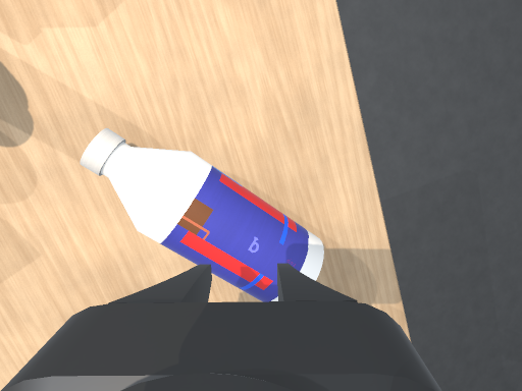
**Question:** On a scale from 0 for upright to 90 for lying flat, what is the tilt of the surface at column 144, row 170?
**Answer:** 54°

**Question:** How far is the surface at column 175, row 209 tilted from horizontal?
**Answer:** 0°

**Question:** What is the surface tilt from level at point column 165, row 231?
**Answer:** 31°

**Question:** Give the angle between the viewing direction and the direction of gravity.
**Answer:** 16°

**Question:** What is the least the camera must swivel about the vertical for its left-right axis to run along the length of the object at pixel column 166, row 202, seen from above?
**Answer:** 36°

